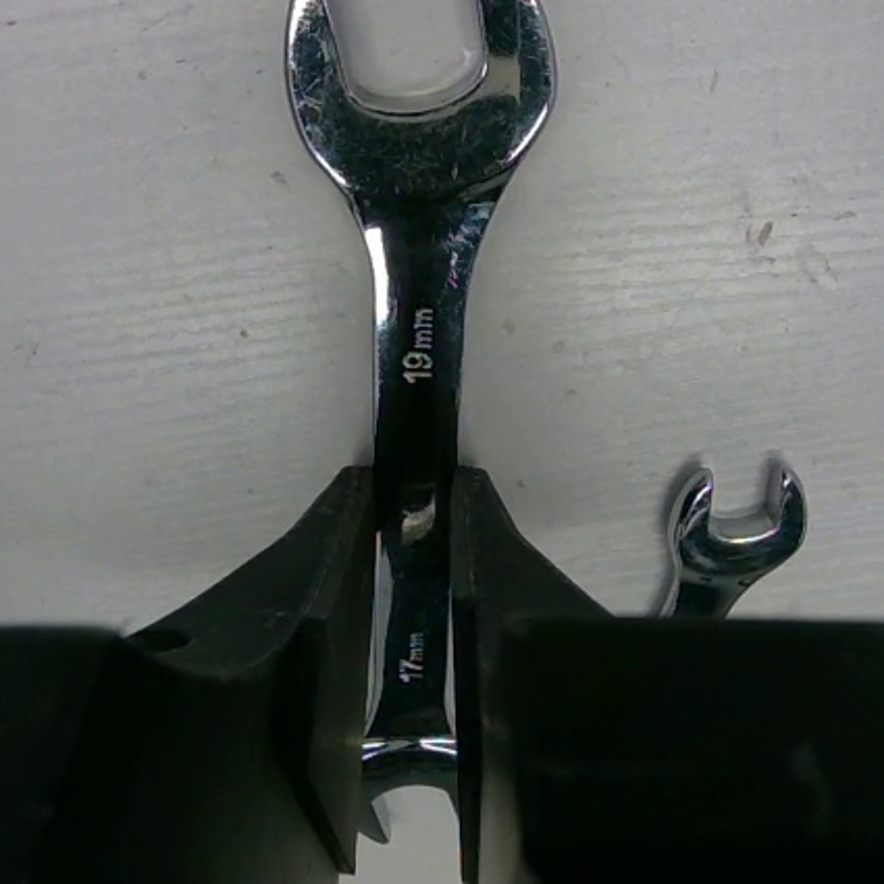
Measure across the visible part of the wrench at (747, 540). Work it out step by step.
Real size: about 2.4 cm
Endpoints: (671, 545), (802, 538)
Size in the image = sqrt((802 - 671)^2 + (545 - 538)^2) = 131 px
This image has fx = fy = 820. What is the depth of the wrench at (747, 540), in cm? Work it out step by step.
Distance = focal length * real size / size in the image = 820 * 2.4 / 131 = 15.0 cm
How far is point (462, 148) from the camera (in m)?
0.116
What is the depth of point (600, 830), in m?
0.030
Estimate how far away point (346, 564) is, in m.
0.098
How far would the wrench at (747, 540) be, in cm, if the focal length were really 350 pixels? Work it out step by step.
Distance = focal length * real size / size in the image = 350 * 2.4 / 131 = 6.4 cm
